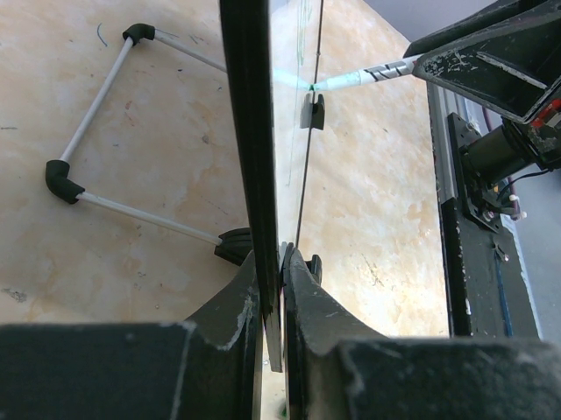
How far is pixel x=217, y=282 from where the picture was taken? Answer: I'd estimate 22.7 cm.
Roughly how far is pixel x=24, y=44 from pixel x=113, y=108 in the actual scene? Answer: 6.1 cm
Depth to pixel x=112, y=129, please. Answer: About 23.2 cm.
